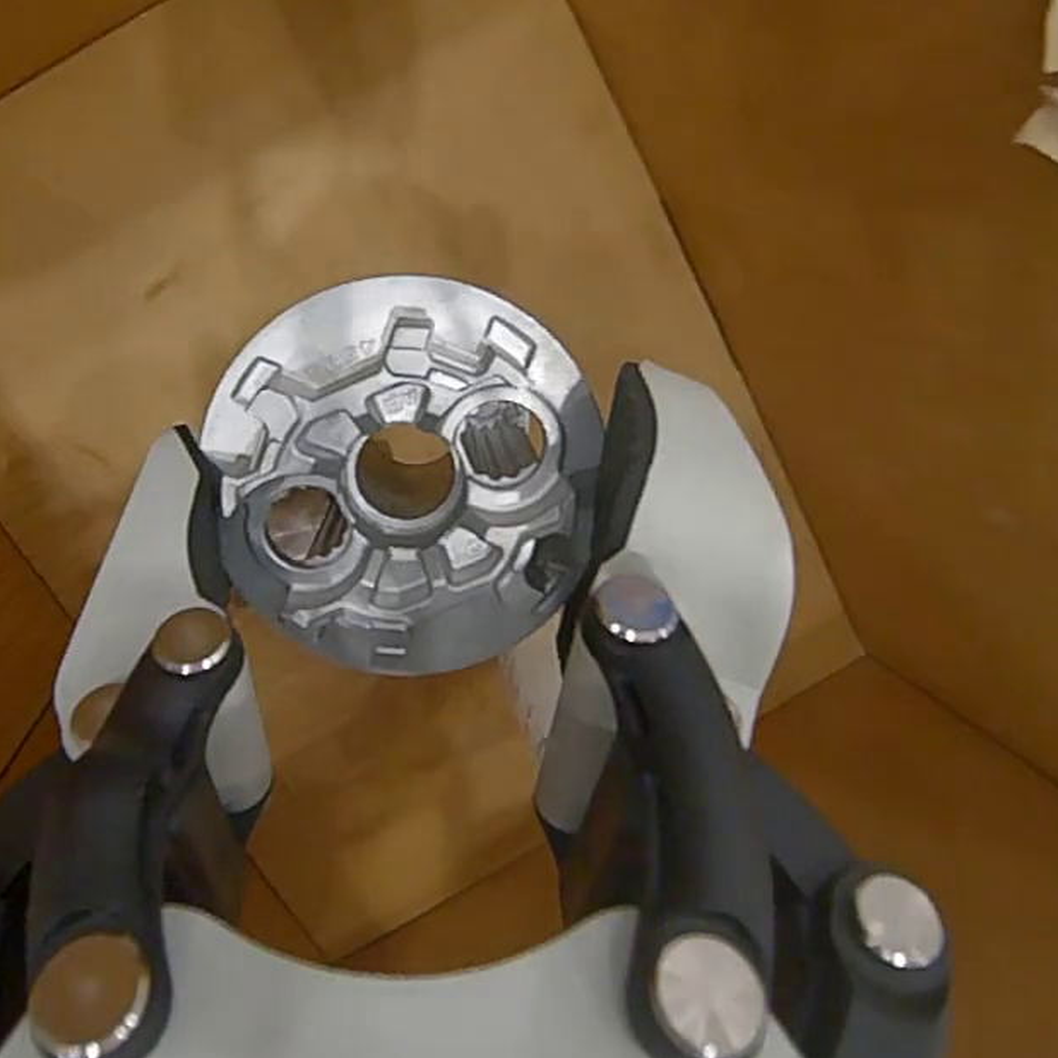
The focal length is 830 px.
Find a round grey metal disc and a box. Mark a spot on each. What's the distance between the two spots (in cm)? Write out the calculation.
Round grey metal disc: at (406, 490), depth ≈ 11.0 cm
Box: at (822, 9), depth ≈ 14.1 cm
Gap across the image ≈ 11.1 cm
Depth gap = 14.1 - 11.0 = 3.1 cm
Total distance = √(gap across the image² + depth gap²) = √(11.1² + 3.1²) = 11.5 cm
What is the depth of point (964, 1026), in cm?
17.3
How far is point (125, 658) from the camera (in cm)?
9.1
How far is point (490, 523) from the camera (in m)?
0.108
